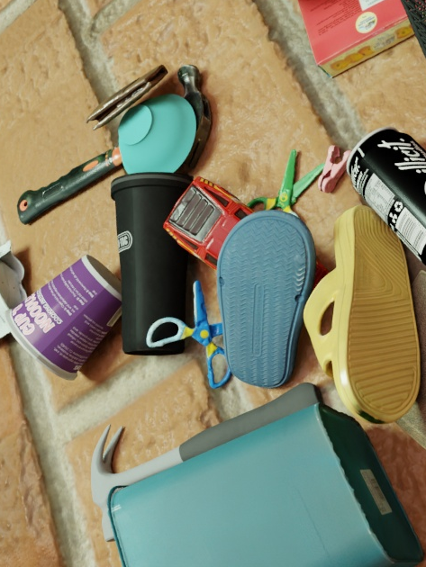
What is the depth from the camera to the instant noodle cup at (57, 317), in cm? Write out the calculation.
Opposite edges: (105, 267), (32, 355)
Physical size across the line of sight ≈ 14.5 cm
Apparent size = √((105 − 32)² + (355 − 267)²) = 114 px
Focal length ≈ 830 px
Distance = focal length × physical size ÷ apparent size = 830 × 14.5 ÷ 114 = 105.6 cm
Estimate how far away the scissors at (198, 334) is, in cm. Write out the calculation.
Opposite edges: (158, 319), (224, 384)
Physical size across the line of sight ≈ 10.6 cm
Apparent size = √((224 − 158)² + (384 − 319)²) = 93 px
Distance = focal length × physical size ÷ apparent size = 830 × 10.6 ÷ 93 = 94.6 cm
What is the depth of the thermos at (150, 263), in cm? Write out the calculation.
Opposite edges: (150, 173), (150, 355)
Physical size across the line of sight ≈ 21.9 cm
Apparent size = 355 − 173 = 182 px
Distance = focal length × physical size ÷ apparent size = 830 × 21.9 ÷ 182 = 99.9 cm
